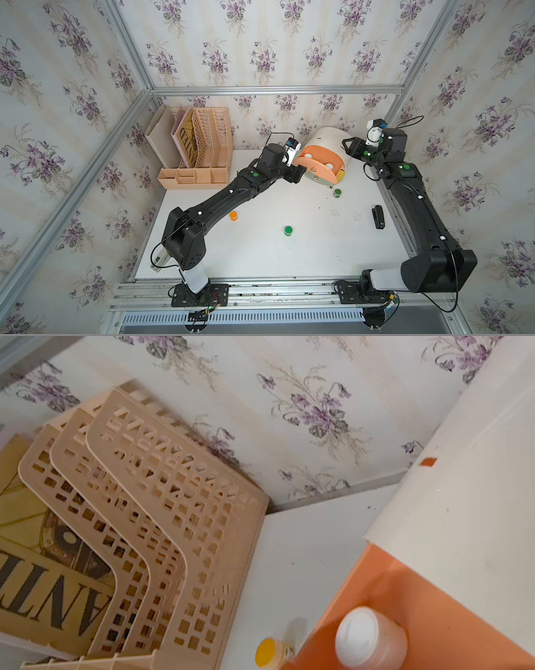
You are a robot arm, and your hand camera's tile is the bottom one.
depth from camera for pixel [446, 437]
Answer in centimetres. 25.1
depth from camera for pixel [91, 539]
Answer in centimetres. 77.2
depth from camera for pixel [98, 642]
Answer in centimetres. 76.5
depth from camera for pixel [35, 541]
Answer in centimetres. 74.2
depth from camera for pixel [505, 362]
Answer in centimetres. 24.2
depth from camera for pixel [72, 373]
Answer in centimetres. 69.5
